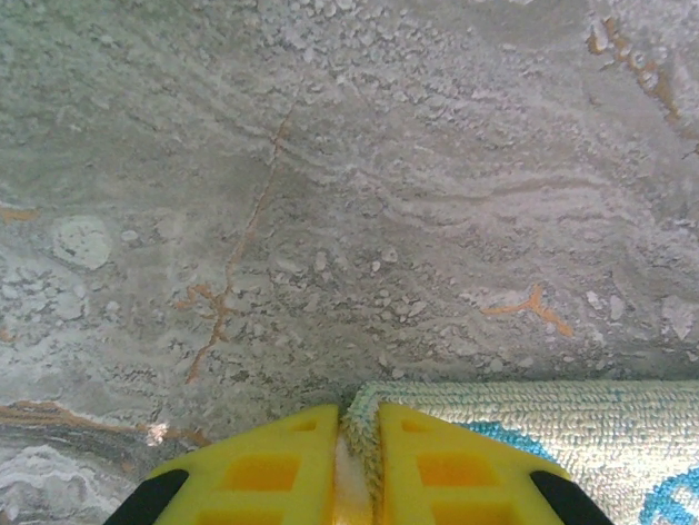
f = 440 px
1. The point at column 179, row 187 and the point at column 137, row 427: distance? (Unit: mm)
About 51 millimetres
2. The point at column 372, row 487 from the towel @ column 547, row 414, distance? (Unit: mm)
About 40 millimetres
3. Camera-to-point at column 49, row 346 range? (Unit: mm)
About 85 millimetres
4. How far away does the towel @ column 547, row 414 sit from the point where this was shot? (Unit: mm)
About 91 millimetres
